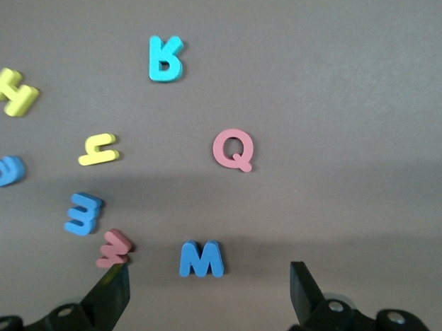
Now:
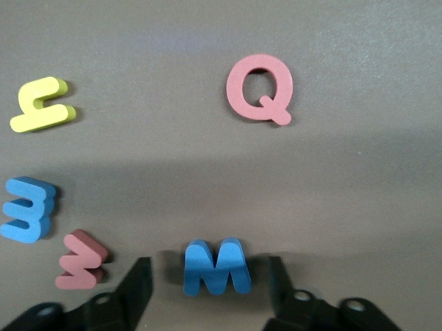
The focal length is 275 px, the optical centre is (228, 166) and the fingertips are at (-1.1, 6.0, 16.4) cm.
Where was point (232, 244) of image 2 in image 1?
[212, 244]
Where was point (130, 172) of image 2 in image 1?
[149, 194]
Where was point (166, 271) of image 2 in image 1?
[168, 259]
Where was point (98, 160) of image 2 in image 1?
[130, 185]
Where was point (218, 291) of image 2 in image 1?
[202, 274]
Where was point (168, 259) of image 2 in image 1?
[170, 251]
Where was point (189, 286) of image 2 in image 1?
[183, 270]
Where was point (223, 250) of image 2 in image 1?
[206, 248]
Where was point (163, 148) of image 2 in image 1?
[172, 179]
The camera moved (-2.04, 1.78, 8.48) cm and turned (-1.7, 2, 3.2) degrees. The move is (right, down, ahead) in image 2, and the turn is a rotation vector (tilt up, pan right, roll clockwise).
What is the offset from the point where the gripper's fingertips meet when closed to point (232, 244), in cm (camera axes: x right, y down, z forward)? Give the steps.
In image 1: (212, 244)
Lens distortion: small
Corrected for the turn = (212, 244) rotated by (1.7, -2, -3.2) degrees = (207, 236)
Parallax in x = 207 − 232 = -25 px
Pixels from centre = 207 − 228 = -21 px
Depth = (focal length × move right − pixels from centre × move ahead) ÷ parallax = (275 × (-2.04) − (-21) × 8.48) ÷ (-25) = (-561 − (-178.08)) ÷ (-25) = -382.92 ÷ (-25) = 15.3 cm
Right of the camera = (x − centre x) × depth ÷ focal length = (232 − 228) × 15.3 ÷ 275 = 0.2 cm
Down from the camera = (y − centre y) × depth ÷ focal length = (244 − 166) × 15.3 ÷ 275 = 4.3 cm
From the fingertips = (right, down, depth) − fingertips = (0.2, 4.3, 15.3) − (-1.1, 6.0, 16.4) = (1.3, -1.7, -1.1) cm
Is that point where the fingertips would close? maybe
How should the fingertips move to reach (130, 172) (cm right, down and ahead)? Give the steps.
In image 1: (149, 194)
Lens distortion: small
Corrected for the turn = (149, 194) rotated by (1.7, -2, -3.2) degrees = (140, 191)
Parallax in y = 191 − 172 = 19 px
Pixels from centre = 191 − 166 = 25 px
Depth = (focal length × move down − pixels from centre × move ahead) ÷ parallax = (275 × 1.78 − 25 × 8.48) ÷ 19 = (489.5 − 212) ÷ 19 = 277.5 ÷ 19 = 14.6 cm
Right of the camera = (x − centre x) × depth ÷ focal length = (130 − 228) × 14.6 ÷ 275 = -5.2 cm
Down from the camera = (y − centre y) × depth ÷ focal length = (172 − 166) × 14.6 ÷ 275 = 0.3 cm
From the fingertips = (right, down, depth) − fingertips = (-5.2, 0.3, 14.6) − (-1.1, 6.0, 16.4) = (-4.1, -5.7, -1.8) cm
Is that point where the fingertips would close? no
